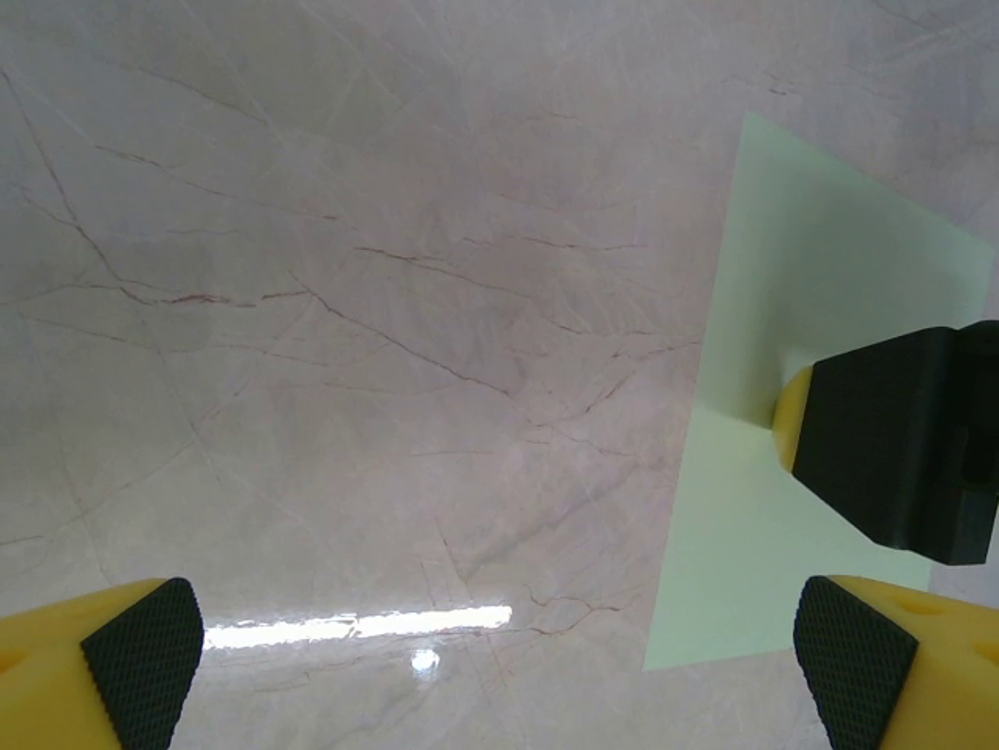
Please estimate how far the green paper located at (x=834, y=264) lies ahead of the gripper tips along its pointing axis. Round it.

Counting only the direction the gripper points, the green paper located at (x=834, y=264) is ahead of the jaw tips by 16 cm.

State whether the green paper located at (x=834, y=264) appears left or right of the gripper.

To bring the tool in line with the green paper located at (x=834, y=264), nudge it right.

